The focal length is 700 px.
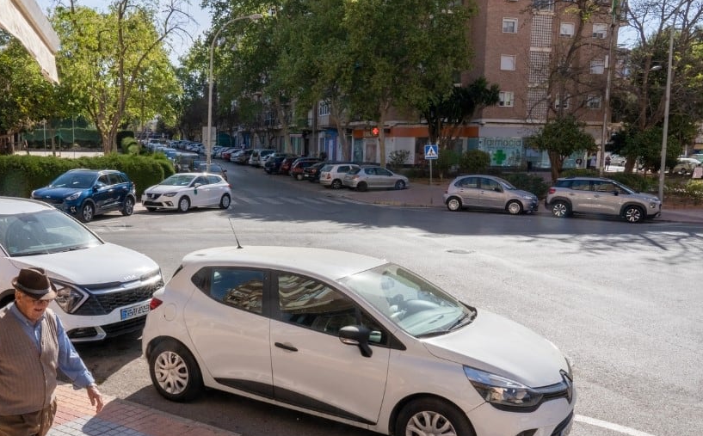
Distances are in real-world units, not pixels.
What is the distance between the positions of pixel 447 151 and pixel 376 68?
8206 mm

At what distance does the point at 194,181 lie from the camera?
87.8 feet

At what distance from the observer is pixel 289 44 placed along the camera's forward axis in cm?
4402

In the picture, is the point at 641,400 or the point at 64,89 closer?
the point at 641,400

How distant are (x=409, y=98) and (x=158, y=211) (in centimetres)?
1900

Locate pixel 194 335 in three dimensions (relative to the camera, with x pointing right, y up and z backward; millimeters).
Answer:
(-1470, -1100, -6440)

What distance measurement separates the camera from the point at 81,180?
75.4ft

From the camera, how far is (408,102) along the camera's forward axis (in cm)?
4130

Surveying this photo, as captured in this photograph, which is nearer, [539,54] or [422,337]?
[422,337]

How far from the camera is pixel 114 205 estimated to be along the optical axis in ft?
77.5

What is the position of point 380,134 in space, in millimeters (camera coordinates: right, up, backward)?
(1760, 5131, -43857)

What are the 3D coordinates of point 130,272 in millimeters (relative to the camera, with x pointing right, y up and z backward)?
(-2618, -640, -8139)

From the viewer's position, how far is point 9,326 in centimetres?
381

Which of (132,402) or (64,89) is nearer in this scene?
(132,402)

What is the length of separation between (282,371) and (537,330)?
496 cm

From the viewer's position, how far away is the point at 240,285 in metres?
6.37

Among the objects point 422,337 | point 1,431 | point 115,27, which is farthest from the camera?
point 115,27

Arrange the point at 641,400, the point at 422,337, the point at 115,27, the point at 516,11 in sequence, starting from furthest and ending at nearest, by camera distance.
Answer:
the point at 516,11, the point at 115,27, the point at 641,400, the point at 422,337

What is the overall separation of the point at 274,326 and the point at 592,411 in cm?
331

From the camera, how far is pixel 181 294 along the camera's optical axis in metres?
6.60

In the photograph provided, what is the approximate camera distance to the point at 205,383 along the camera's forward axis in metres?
6.54

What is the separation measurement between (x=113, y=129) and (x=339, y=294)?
3350cm

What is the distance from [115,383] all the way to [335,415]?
8.93ft
